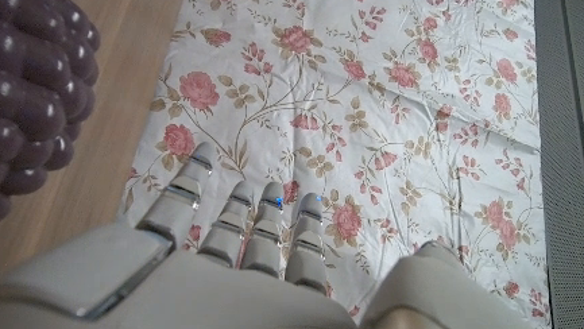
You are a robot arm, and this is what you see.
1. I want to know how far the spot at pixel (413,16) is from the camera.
~720mm.
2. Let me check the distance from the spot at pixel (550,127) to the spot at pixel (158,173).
~1646mm.
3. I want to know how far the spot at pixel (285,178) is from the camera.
~526mm.
